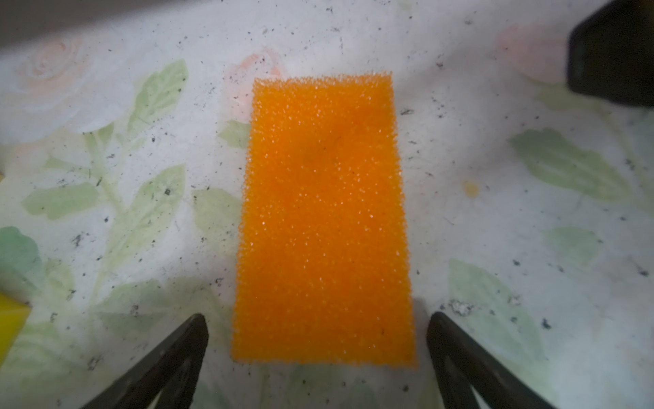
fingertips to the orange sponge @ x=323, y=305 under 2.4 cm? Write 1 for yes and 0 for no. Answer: 1
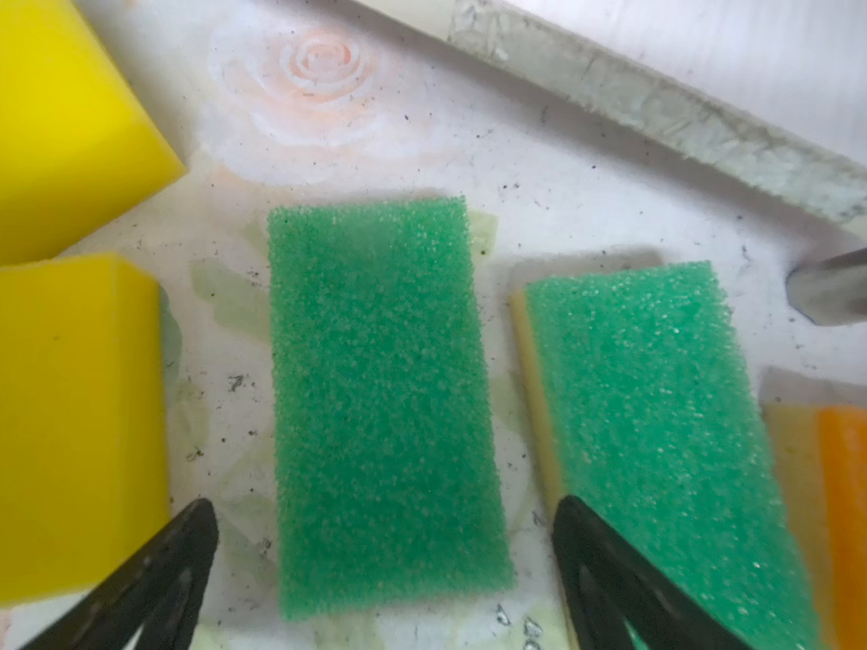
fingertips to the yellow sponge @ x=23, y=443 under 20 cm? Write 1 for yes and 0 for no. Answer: 1
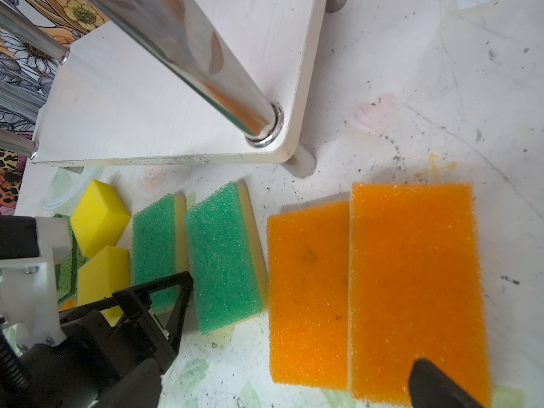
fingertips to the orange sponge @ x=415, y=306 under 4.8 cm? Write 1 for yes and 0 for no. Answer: 0
